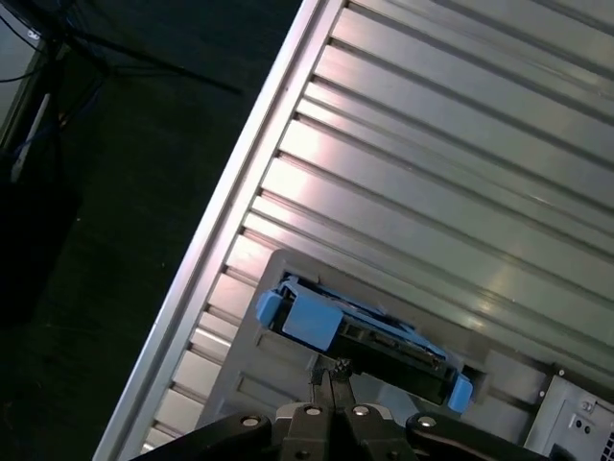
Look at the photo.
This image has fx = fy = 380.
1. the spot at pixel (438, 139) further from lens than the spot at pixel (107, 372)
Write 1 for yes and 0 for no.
0
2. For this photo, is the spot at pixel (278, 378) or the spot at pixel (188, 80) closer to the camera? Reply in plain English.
The spot at pixel (278, 378) and the spot at pixel (188, 80) differ in depth, and the closer of them is the spot at pixel (278, 378).
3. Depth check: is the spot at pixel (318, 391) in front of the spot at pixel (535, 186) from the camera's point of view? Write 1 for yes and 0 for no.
1
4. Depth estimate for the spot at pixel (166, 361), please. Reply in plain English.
The depth of the spot at pixel (166, 361) is 35.4 centimetres.
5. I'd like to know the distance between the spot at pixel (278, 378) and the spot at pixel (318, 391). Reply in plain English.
A straight line from the spot at pixel (278, 378) to the spot at pixel (318, 391) would be 21.4 centimetres long.
